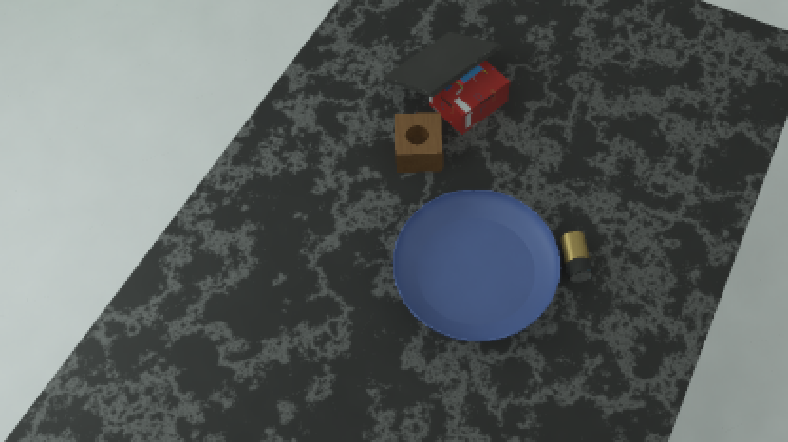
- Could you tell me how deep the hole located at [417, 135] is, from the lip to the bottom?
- 2.5 cm
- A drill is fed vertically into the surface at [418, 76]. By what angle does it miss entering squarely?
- 32 degrees
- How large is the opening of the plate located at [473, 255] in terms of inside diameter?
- 22.2 cm
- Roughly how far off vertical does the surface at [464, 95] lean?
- 90 degrees
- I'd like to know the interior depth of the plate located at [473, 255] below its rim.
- 2.7 cm
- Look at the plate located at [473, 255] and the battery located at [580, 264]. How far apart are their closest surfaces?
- 1.1 cm
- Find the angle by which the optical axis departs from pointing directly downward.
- 29 degrees
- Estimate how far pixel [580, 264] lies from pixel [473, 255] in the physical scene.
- 14.6 cm
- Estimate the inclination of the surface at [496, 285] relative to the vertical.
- 90 degrees
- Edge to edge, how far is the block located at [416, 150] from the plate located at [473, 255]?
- 5.5 cm
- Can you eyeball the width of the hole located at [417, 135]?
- 3.3 cm
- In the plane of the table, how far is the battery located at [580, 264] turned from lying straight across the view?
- 85 degrees
